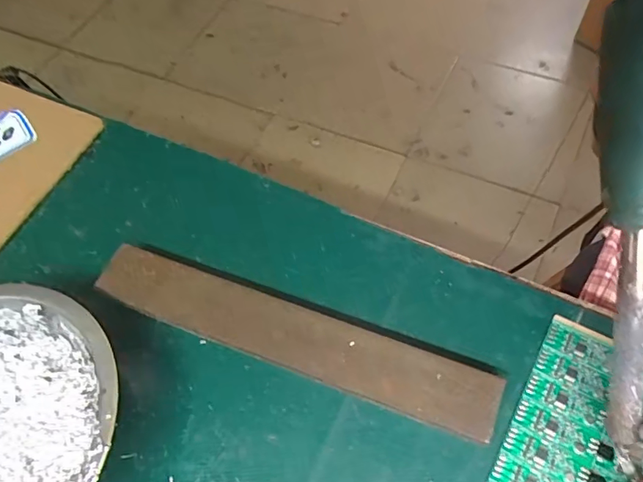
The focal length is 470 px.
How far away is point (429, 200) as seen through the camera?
1044mm

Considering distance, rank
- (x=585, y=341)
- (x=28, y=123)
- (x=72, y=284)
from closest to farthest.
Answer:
(x=585, y=341) < (x=72, y=284) < (x=28, y=123)

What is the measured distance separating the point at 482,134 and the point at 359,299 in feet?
3.19

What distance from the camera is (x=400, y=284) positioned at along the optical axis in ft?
0.80

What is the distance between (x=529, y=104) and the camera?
3.601 feet

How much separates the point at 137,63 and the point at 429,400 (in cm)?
112.9

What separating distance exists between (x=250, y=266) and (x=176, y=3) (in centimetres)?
105.4

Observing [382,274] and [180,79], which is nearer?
[382,274]

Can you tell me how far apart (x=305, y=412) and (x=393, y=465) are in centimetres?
4.8

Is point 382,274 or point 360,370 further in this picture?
point 382,274

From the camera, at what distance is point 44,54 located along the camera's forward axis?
3.830 feet

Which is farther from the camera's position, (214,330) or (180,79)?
(180,79)

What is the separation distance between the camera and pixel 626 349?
165 millimetres

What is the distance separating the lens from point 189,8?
1.14 metres

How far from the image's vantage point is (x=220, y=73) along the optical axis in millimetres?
1116

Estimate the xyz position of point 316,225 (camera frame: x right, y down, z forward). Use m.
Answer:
(-0.001, -0.008, 0.267)

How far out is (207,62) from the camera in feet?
3.62

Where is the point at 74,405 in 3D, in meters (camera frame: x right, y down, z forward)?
(-0.114, 0.078, 0.232)

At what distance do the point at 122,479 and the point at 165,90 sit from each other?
1014mm

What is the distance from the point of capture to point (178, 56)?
1.10 metres

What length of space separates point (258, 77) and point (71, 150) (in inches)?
34.27

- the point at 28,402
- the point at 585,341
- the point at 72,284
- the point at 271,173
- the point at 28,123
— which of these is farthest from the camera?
the point at 271,173

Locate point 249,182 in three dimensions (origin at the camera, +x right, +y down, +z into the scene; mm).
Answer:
(-40, -33, 282)
